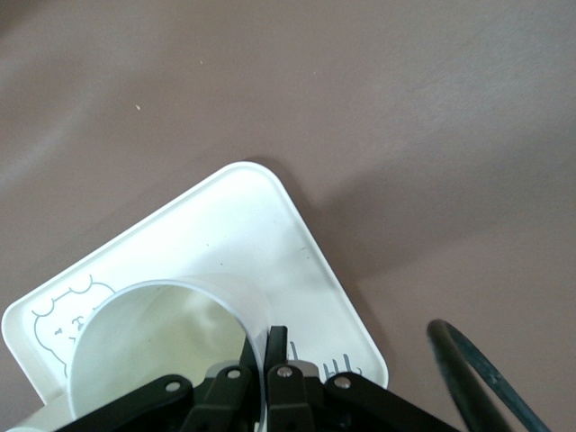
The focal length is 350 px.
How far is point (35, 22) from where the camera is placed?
0.287 metres

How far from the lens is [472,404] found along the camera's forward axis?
8.4 centimetres

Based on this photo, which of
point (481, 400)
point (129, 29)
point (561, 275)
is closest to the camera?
point (481, 400)

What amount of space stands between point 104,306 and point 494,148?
0.256m

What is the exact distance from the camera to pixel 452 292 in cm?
26.1

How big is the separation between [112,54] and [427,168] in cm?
26.3

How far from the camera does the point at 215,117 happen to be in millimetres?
273

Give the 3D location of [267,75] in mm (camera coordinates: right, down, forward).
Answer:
(-17, -107, 261)

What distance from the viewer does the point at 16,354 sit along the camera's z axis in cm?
33.0

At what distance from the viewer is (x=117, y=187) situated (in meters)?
0.296

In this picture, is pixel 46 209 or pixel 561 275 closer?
pixel 561 275

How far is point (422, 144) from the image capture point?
0.249m

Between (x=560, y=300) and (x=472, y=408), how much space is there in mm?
225

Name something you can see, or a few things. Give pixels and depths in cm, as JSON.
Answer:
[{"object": "tray", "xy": [244, 217], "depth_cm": 27.7}]

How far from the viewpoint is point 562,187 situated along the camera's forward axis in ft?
0.781

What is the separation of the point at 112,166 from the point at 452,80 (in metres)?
0.274

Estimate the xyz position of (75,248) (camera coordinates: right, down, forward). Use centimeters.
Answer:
(-19.5, 2.8, 31.3)

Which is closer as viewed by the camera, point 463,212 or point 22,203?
point 463,212
